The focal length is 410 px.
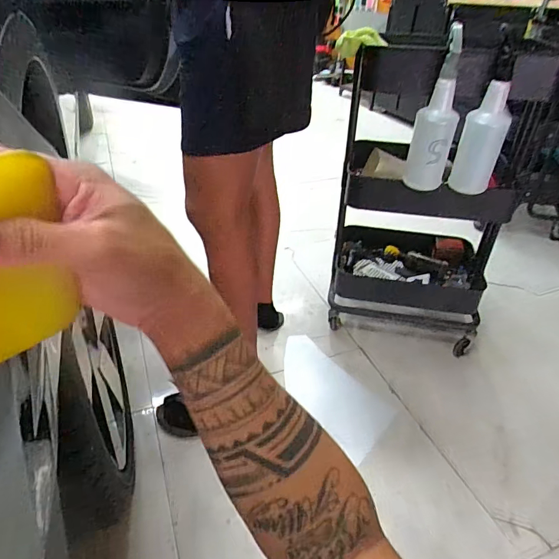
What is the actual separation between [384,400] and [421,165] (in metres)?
0.576

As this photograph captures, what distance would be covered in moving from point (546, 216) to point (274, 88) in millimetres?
1741

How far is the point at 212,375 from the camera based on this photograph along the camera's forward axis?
0.242 meters

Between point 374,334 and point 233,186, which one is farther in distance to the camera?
point 374,334

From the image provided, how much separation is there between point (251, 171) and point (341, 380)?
0.585 meters

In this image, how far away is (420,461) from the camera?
91.7 centimetres

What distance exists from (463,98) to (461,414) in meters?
0.761

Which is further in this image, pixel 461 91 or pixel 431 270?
pixel 431 270

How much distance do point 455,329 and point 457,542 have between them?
1.921 ft

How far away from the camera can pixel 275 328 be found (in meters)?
1.296

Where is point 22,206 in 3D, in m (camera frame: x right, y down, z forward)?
(-0.116, -0.033, 0.184)

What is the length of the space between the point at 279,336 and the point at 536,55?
0.939m

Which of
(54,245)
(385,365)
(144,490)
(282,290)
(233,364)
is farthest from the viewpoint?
(282,290)

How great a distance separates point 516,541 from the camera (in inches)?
30.62

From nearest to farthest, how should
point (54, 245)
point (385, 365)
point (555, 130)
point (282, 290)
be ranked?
point (54, 245), point (385, 365), point (282, 290), point (555, 130)

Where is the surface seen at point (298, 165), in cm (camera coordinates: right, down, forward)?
(7.2, -44.3, 158.0)

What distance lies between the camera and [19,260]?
0.581ft

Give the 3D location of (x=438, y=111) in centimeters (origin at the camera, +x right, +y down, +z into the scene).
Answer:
(32.9, -34.7, 84.2)

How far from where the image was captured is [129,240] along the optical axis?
193 millimetres

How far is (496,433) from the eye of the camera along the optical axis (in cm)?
101.8

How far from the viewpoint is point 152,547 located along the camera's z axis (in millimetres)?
766

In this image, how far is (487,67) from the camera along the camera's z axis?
810 millimetres

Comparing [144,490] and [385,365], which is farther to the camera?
[385,365]
